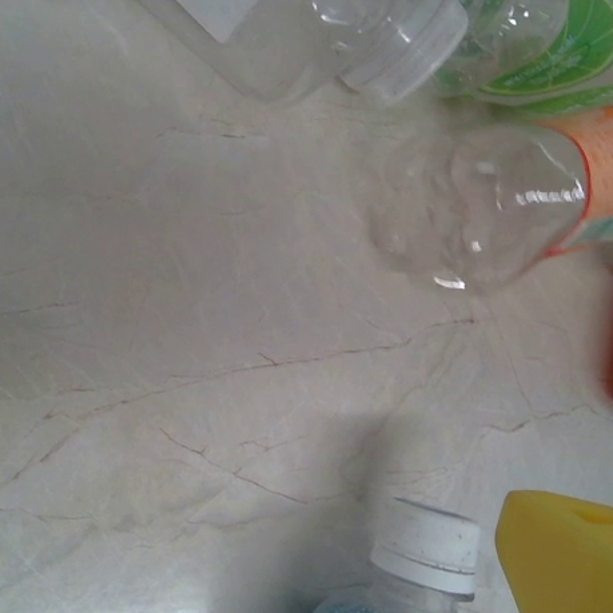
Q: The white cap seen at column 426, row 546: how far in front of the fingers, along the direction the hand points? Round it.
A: 4 cm
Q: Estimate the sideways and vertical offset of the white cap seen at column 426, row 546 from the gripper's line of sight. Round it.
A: 6 cm right; 6 cm down
